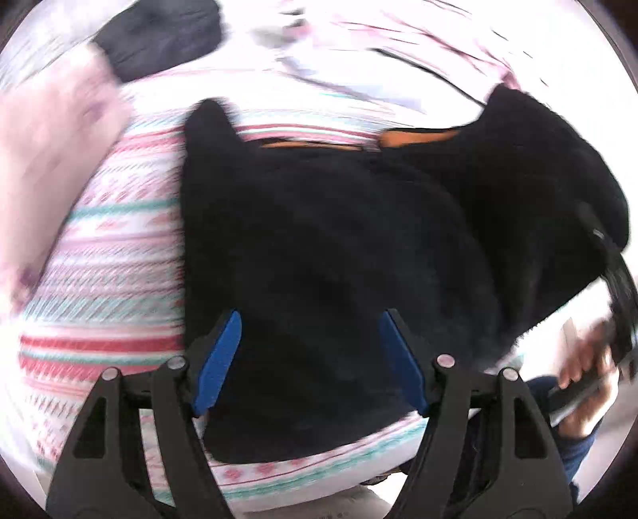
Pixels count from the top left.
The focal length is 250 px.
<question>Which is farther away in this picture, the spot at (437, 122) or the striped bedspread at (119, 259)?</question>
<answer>spot at (437, 122)</answer>
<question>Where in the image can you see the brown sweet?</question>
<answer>Not visible.</answer>
